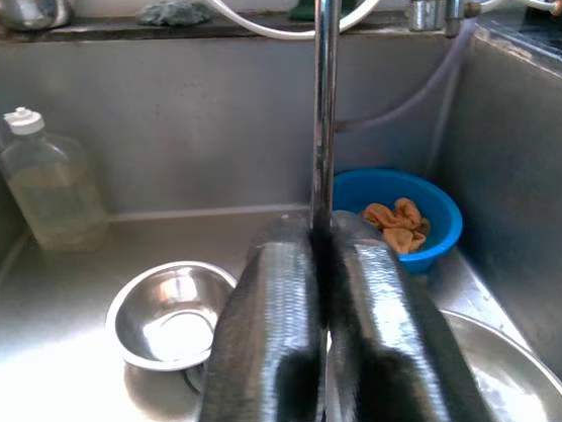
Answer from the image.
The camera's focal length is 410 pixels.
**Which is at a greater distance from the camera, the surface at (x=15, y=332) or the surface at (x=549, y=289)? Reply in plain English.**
The surface at (x=15, y=332) is farther.

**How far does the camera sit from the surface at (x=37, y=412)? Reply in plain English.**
It's 327 mm away.

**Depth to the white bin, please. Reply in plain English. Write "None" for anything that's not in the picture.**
None

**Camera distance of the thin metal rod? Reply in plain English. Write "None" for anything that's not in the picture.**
I'd estimate 75 mm.

